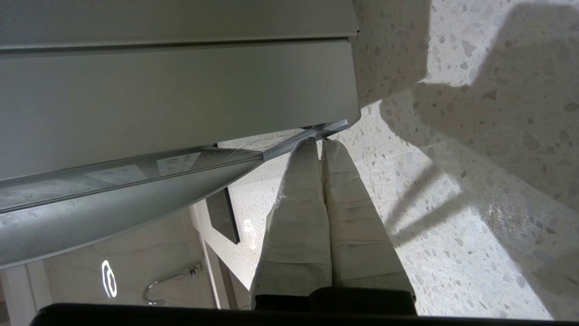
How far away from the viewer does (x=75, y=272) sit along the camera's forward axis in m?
1.613

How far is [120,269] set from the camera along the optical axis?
168.0cm

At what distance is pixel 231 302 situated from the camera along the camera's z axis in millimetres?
1290

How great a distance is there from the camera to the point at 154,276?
172.9cm

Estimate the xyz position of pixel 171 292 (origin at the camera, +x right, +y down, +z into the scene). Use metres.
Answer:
(-0.722, 0.773, 1.750)

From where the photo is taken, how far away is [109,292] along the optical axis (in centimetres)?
165.0

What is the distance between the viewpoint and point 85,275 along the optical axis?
162.5 centimetres

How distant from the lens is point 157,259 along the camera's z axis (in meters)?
1.743

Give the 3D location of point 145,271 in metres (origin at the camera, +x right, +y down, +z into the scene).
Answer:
(-0.865, 0.635, 1.718)

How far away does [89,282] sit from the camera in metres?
1.625

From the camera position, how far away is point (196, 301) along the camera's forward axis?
1783 millimetres
